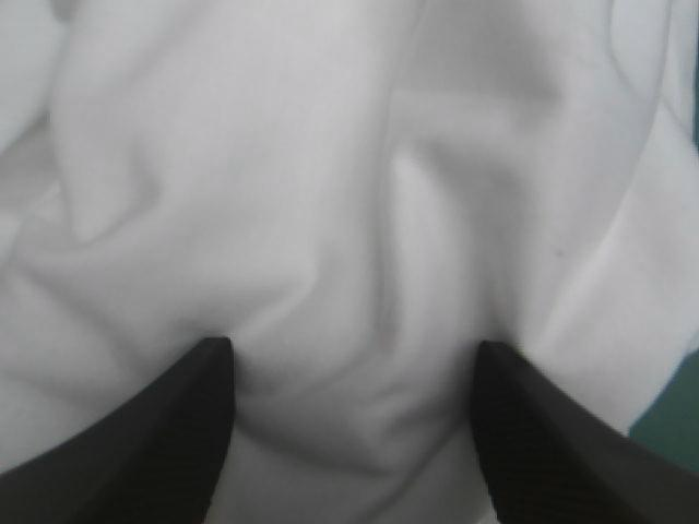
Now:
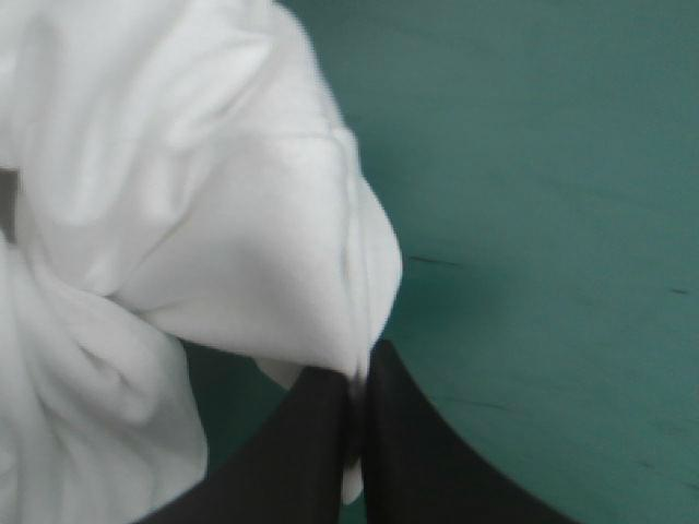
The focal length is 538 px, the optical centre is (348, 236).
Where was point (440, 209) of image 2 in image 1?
out of view
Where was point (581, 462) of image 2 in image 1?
out of view
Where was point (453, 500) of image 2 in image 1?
on the gripper
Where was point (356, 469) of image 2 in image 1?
on the gripper
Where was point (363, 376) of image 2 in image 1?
on the gripper
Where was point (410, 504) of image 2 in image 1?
on the gripper
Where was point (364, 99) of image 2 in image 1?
out of view
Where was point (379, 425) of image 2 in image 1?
on the gripper
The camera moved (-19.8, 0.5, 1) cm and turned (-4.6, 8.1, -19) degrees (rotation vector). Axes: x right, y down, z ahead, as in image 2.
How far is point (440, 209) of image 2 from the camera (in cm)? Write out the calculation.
In image 1: out of view, so can't triangulate
Depth by eye ≈ 15.6 cm
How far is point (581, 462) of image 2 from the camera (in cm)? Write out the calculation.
In image 1: out of view, so can't triangulate
Depth by eye ≈ 17.0 cm
